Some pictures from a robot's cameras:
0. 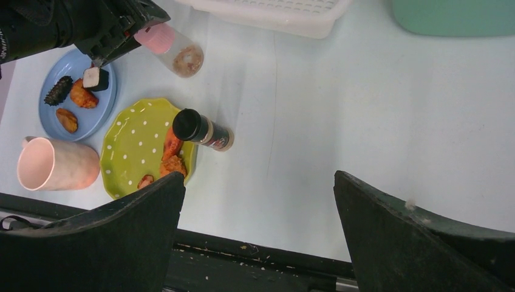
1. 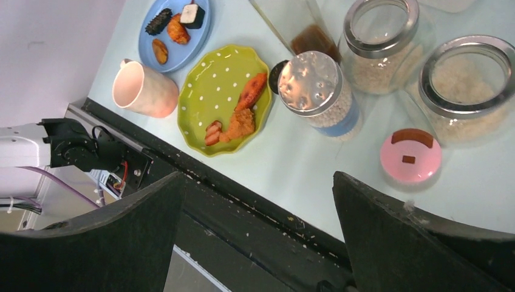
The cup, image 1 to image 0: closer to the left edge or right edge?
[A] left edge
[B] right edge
[A] left edge
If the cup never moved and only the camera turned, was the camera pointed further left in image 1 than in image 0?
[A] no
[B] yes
[B] yes
